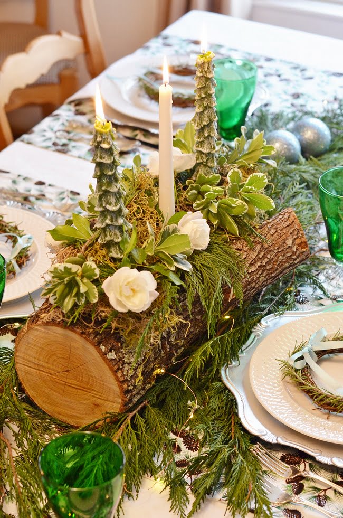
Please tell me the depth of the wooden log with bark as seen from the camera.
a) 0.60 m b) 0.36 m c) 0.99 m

c

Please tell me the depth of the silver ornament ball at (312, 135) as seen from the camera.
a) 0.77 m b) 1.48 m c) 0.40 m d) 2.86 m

b

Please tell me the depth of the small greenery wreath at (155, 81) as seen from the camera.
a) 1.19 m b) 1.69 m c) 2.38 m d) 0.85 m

b

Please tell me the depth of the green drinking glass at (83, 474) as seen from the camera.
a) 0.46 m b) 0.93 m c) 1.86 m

b

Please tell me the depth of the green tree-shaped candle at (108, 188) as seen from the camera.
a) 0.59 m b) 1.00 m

b

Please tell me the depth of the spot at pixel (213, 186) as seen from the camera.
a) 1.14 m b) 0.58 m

a

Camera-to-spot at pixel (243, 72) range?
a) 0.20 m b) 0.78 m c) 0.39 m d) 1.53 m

d

